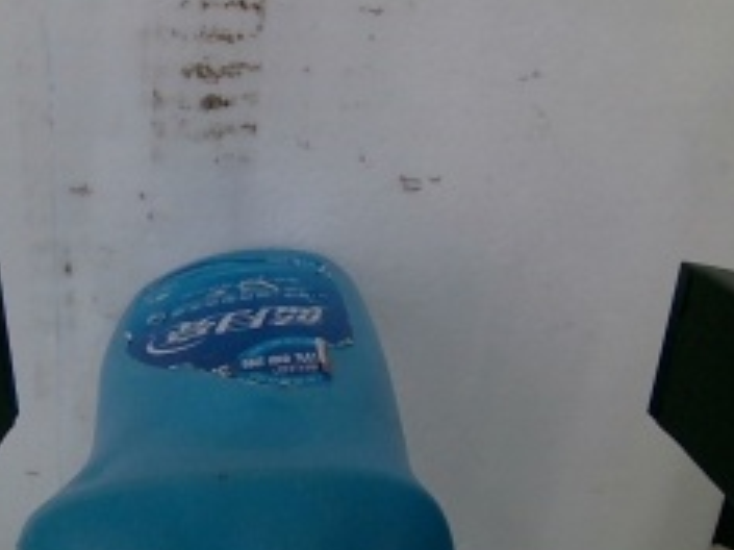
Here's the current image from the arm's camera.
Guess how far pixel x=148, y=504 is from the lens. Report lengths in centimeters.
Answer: 11.2 centimeters.
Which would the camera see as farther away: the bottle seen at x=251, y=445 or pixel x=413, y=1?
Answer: Pixel x=413, y=1.
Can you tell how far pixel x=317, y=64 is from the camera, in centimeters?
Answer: 24.8 centimeters.
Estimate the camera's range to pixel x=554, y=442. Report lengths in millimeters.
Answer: 309 millimeters.
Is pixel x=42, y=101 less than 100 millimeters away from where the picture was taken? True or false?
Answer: False.
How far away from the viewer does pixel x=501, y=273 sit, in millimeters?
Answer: 283 millimeters.
